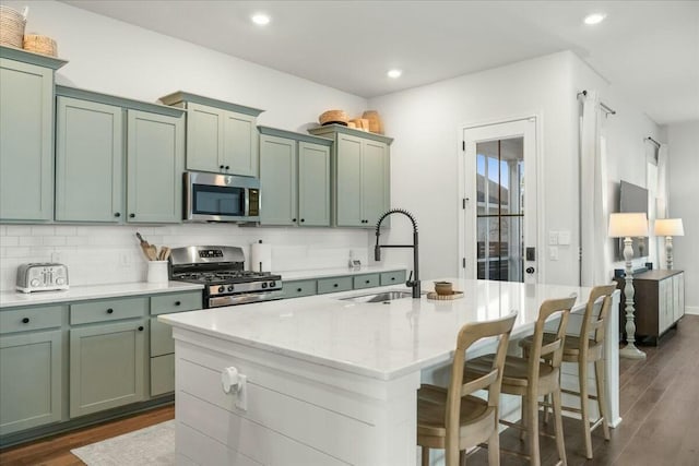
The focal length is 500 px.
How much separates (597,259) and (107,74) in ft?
15.3

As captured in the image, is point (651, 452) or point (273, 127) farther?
point (273, 127)

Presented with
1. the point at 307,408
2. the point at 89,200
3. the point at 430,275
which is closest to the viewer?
the point at 307,408

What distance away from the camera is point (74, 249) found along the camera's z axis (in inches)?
150

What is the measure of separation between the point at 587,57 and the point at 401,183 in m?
2.35

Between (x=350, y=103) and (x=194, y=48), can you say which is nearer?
(x=194, y=48)

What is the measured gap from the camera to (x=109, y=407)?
11.2 feet

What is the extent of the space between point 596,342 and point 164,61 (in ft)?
13.3

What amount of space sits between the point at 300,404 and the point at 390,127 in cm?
489

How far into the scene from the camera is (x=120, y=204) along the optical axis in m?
3.79

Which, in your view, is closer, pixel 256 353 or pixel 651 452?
pixel 256 353

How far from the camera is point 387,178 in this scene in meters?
6.13

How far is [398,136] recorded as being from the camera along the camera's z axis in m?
6.08

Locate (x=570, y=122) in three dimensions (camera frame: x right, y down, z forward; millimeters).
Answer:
(2082, -1038, 4715)

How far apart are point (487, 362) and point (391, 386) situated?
131 cm

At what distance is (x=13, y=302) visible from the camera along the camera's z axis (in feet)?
9.71

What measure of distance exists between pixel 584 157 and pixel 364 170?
7.60 feet

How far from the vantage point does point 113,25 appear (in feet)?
13.3

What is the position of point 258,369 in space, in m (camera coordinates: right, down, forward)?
(-0.34, 0.51, 1.86)

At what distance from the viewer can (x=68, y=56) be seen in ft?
12.5

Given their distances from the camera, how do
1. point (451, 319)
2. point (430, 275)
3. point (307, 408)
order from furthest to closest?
point (430, 275) > point (451, 319) > point (307, 408)

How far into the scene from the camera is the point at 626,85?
5.99 m

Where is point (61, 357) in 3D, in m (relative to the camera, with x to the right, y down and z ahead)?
(-1.83, 0.79, 3.19)
